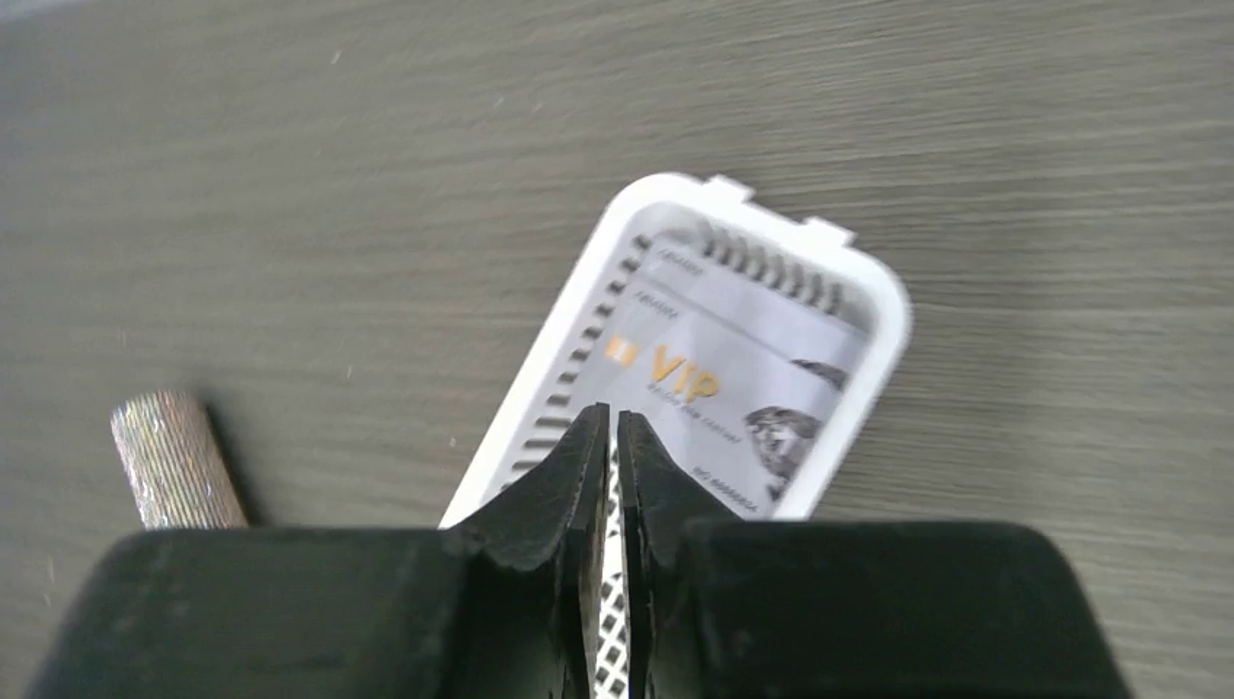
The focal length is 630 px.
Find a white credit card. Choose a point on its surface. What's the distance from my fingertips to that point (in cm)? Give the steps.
Where the fingertips would meet: at (607, 423), depth ≈ 14.9 cm
White credit card: at (808, 335), depth ≈ 21.3 cm
Ahead = object depth − fingertip depth = 21.3 − 14.9 = 6.4 cm
Right of the fingertips ≈ 6.7 cm
Down from the fingertips ≈ -2.2 cm
Total distance = √(ahead² + right² + down²) = √(6.4² + 6.7² + (-2.2)²) = 9.5 cm
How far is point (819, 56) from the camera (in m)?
0.240
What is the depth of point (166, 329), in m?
0.354
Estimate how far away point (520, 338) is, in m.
0.274
